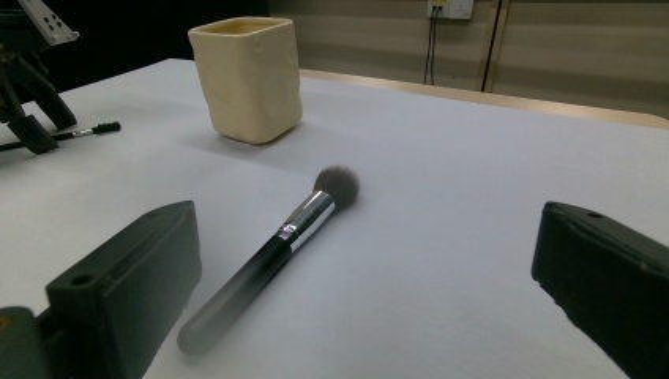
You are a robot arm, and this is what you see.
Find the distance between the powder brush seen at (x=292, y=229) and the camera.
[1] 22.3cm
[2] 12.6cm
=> [1]
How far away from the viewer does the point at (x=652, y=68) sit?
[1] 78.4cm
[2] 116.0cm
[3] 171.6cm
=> [2]
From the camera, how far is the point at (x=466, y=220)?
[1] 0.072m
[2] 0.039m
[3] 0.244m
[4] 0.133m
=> [3]
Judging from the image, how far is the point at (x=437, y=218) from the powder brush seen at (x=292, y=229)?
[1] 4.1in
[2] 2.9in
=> [1]
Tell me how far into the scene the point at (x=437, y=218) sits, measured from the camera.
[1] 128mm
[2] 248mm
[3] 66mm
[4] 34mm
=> [2]
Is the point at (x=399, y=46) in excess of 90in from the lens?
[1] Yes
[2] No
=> [2]
